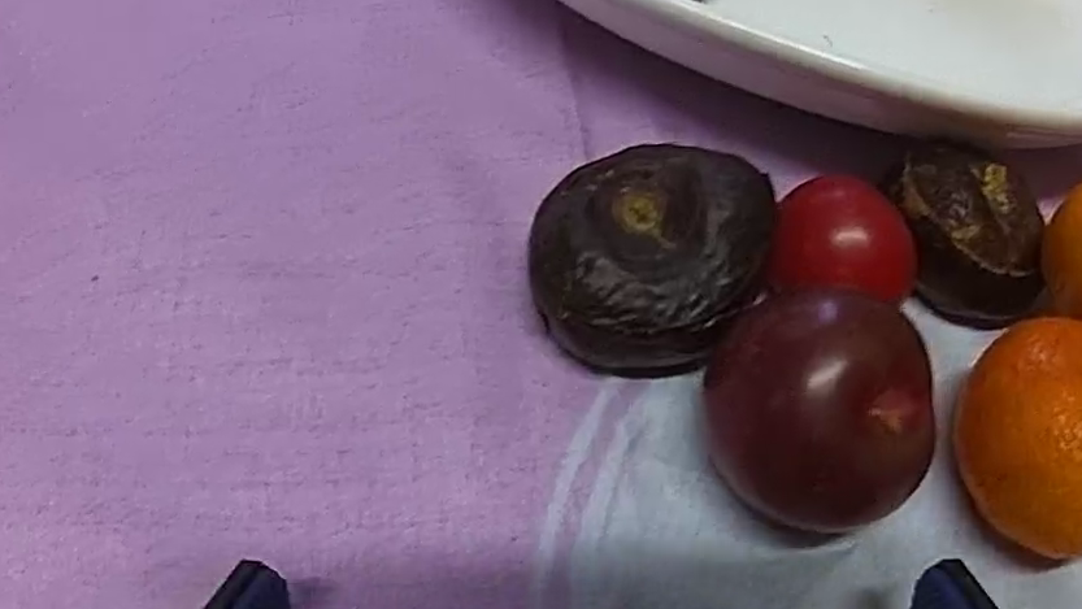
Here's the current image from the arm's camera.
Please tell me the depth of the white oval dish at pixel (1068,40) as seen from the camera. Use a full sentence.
In this image, the depth of the white oval dish at pixel (1068,40) is roughly 0.217 meters.

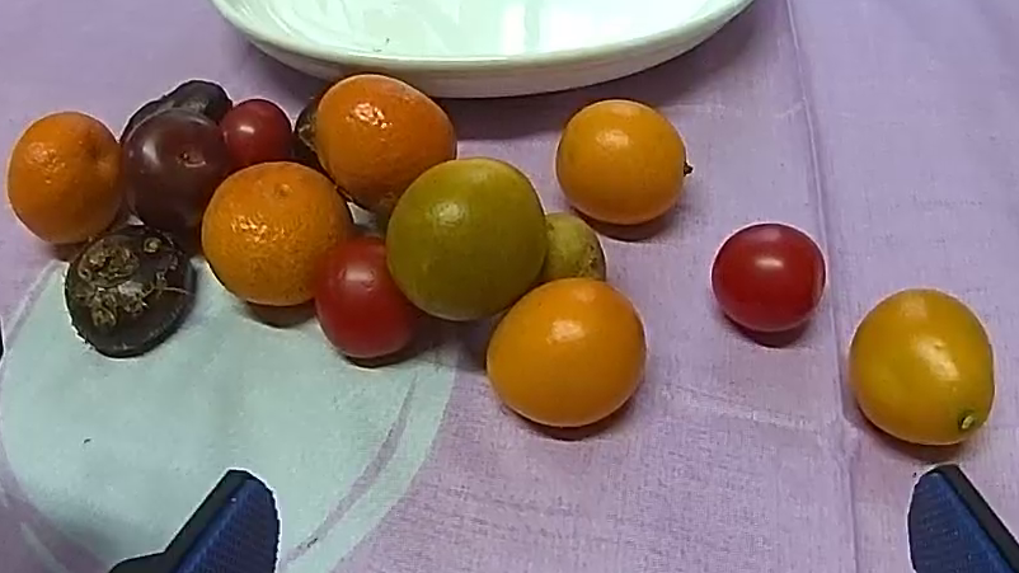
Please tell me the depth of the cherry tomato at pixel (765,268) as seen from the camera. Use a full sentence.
In this image, the depth of the cherry tomato at pixel (765,268) is roughly 0.202 meters.

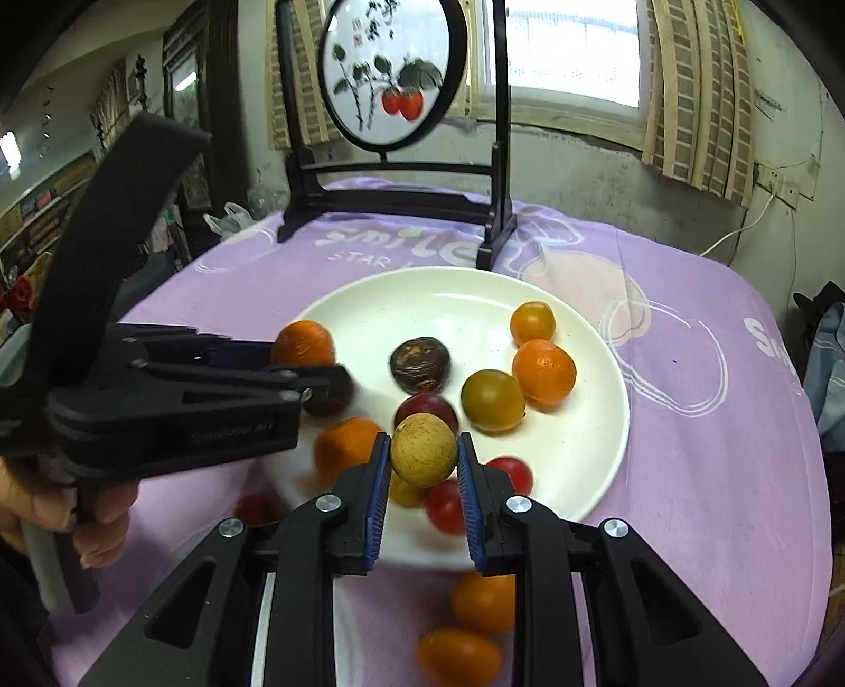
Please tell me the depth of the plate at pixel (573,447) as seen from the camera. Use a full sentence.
In this image, the depth of the plate at pixel (573,447) is roughly 0.191 meters.

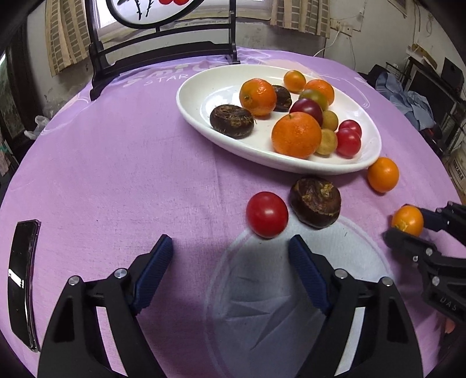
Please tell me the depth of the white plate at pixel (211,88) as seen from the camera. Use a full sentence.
In this image, the depth of the white plate at pixel (211,88) is roughly 0.224 meters.

